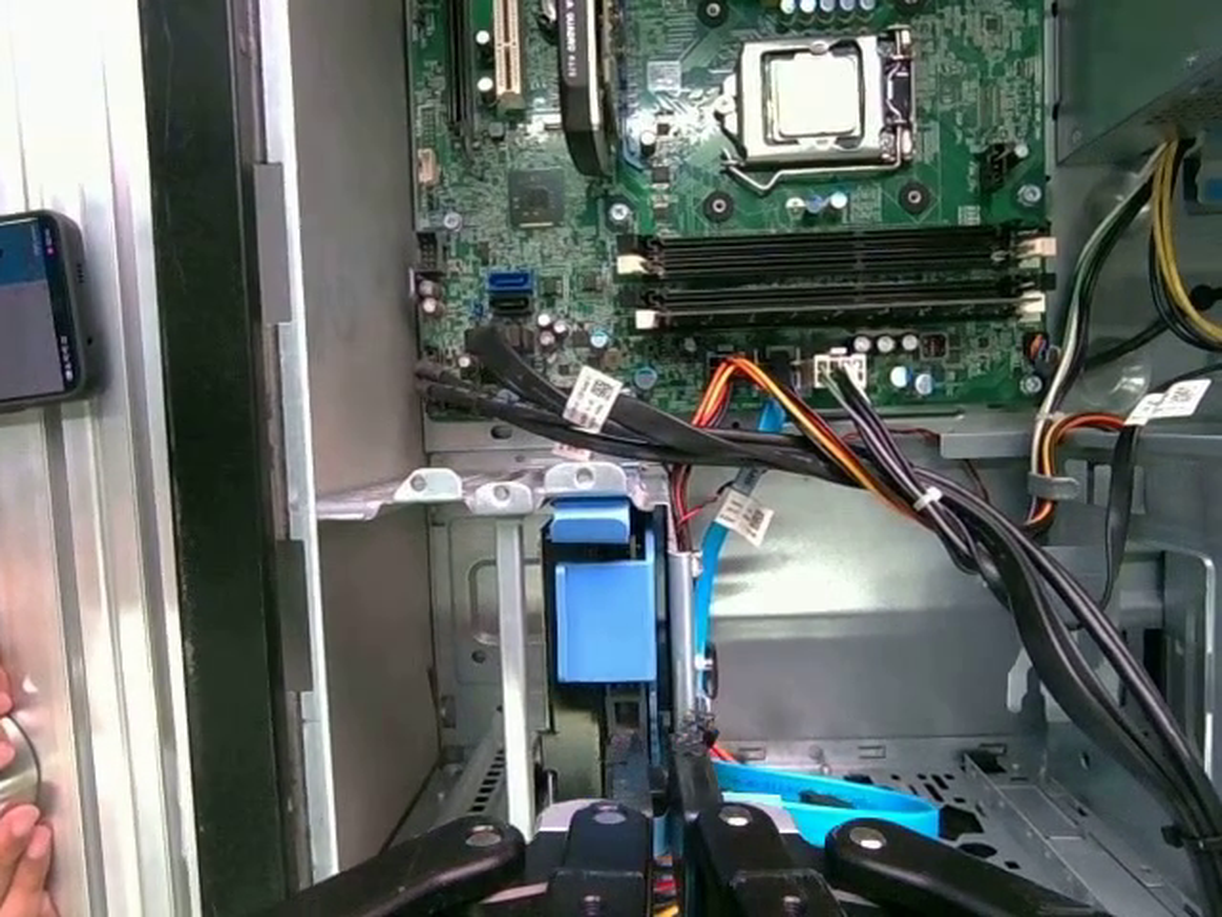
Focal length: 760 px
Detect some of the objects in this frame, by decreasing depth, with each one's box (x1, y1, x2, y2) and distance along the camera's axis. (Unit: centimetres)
black smartphone: [0, 212, 92, 411], 31.4 cm
green motherboard: [409, 0, 1048, 413], 29.3 cm
blue plastic bracket: [714, 760, 939, 848], 20.2 cm
blue plastic bracket: [548, 499, 657, 684], 16.2 cm

